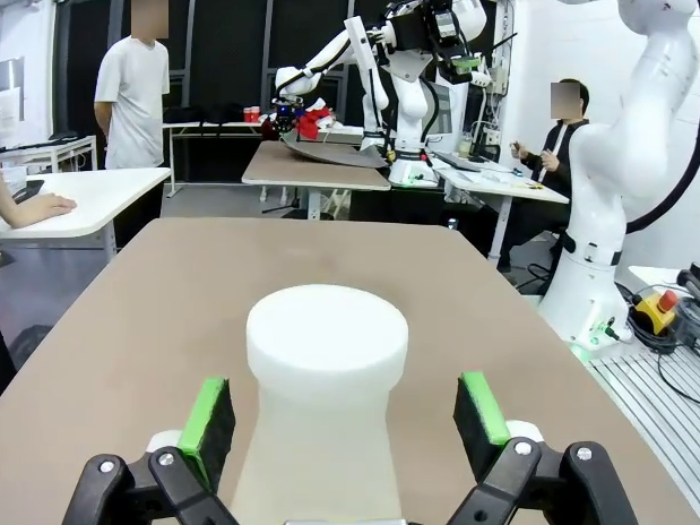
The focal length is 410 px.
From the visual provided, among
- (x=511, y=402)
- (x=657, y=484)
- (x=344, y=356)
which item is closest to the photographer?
(x=344, y=356)

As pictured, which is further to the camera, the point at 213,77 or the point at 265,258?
the point at 213,77

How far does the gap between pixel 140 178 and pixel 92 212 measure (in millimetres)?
302

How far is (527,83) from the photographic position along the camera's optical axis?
3806 mm

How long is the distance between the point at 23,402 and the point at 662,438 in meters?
0.797

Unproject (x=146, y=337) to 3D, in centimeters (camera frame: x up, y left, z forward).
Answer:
(-7.7, 21.1, 38.2)

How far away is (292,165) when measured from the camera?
187.2cm

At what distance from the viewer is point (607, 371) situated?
0.598m

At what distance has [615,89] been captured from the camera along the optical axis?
2.614 m

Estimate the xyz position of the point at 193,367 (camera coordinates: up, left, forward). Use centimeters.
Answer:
(-9.7, 14.5, 35.2)

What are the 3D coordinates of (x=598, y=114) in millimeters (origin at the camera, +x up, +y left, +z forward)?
(1254, -2094, 2842)

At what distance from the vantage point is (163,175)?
1.079 meters

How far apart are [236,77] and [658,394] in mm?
4598

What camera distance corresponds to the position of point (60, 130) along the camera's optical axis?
4208 mm

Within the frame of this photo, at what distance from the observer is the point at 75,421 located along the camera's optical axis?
261 mm

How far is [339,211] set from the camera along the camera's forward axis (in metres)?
2.593

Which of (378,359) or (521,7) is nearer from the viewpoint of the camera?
(378,359)

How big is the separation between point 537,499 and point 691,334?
94.1cm

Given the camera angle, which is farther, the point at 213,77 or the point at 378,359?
the point at 213,77

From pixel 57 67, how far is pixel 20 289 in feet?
11.303

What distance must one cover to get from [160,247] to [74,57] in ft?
17.121

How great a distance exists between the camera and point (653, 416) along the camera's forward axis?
0.488 m

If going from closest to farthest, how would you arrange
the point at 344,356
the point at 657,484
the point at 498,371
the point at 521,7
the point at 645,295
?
1. the point at 344,356
2. the point at 657,484
3. the point at 498,371
4. the point at 645,295
5. the point at 521,7
